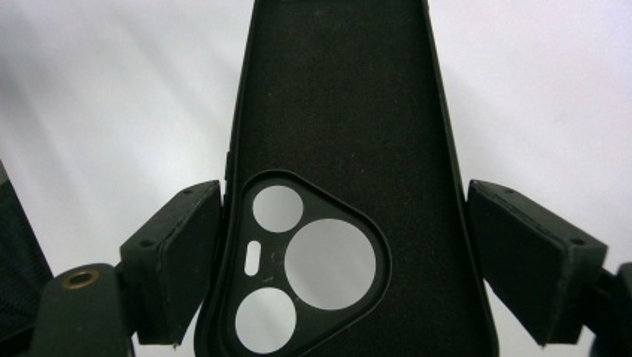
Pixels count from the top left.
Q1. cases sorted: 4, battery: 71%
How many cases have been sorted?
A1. 4 cases

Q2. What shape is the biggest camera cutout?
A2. Round

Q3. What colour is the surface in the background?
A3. The surface is white.

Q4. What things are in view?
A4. A phone case, a pair of gripper fingers and a plain surface are in view.

Q5. Of the spot at (506,33) and the spot at (368,158), which is a longer way from the camera? Return JSON.
A5. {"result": "spot at (506,33)"}

